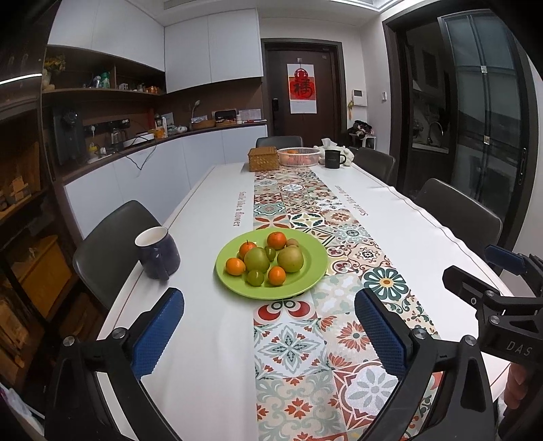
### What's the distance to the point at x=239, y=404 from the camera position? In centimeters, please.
about 19cm

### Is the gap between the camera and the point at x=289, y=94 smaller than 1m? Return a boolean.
false

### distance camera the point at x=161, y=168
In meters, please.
about 1.44m

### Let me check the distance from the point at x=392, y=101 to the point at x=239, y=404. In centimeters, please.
about 233cm

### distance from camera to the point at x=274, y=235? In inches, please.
about 17in

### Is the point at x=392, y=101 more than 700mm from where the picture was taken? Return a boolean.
true

